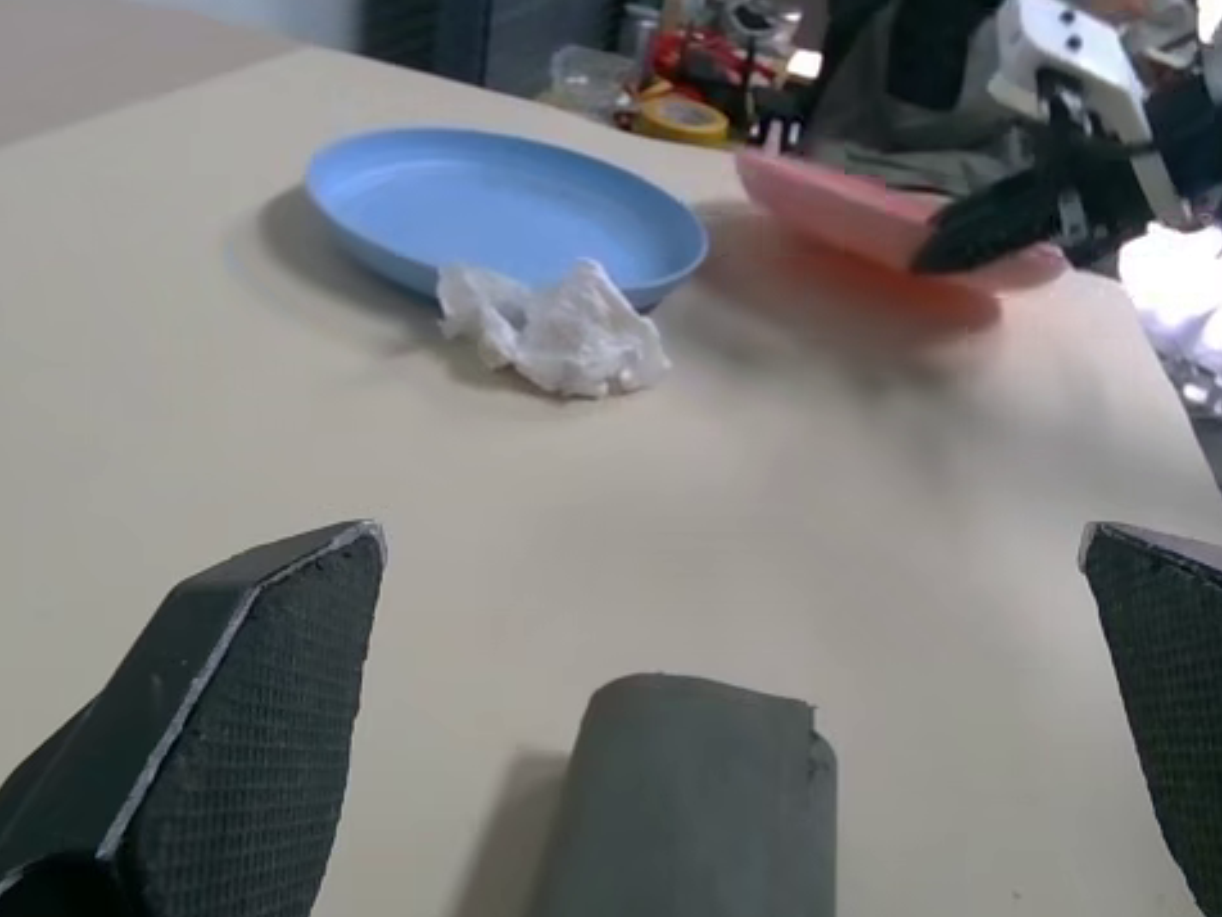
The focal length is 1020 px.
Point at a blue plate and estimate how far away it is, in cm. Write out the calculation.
Pixel: (414, 199)
Edge pixels: (320, 205), (702, 228)
Size in pixels = √((702 − 320)² + (228 − 205)²) = 383 px
Real size ≈ 18.4 cm
Depth = focal length × real size / size in pixels = 1020 × 18.4 / 383 = 49.0 cm
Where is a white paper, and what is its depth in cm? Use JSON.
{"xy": [573, 335], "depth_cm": 38.6}
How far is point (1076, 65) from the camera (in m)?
0.396
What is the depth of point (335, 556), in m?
0.091
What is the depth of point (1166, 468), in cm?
44.6
